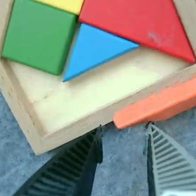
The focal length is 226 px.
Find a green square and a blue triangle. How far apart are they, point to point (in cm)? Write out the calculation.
Green square: pixel (37, 35), depth ≈ 12.9 cm
Blue triangle: pixel (92, 50), depth ≈ 12.7 cm
Difference across the image ≈ 3.2 cm
Depth difference = 12.9 − 12.7 = 0.2 cm
Total distance = √(difference across the image² + depth difference²) = √(3.2² + 0.2²) = 3.2 cm
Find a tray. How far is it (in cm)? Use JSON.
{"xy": [17, 110], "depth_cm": 14.0}
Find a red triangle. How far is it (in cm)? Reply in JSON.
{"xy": [138, 12], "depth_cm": 12.1}
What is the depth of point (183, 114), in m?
0.138
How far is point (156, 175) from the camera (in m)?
0.088
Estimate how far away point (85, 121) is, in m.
0.139
